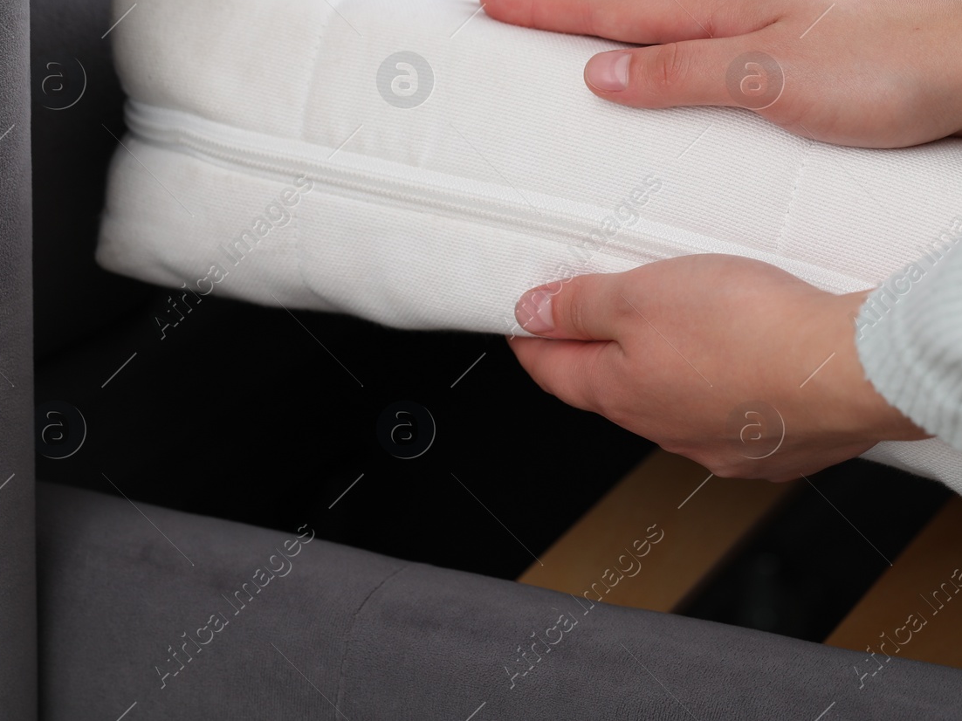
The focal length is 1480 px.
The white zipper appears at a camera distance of 46.6 centimetres.
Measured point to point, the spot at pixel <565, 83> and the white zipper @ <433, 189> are 5.3 centimetres apart.
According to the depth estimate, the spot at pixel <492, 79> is 47.0 centimetres from the camera.
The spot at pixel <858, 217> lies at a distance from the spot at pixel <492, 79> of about 12.2 centimetres.
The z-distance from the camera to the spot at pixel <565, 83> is 46.7 centimetres.
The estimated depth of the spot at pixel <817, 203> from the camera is 45.1 centimetres.
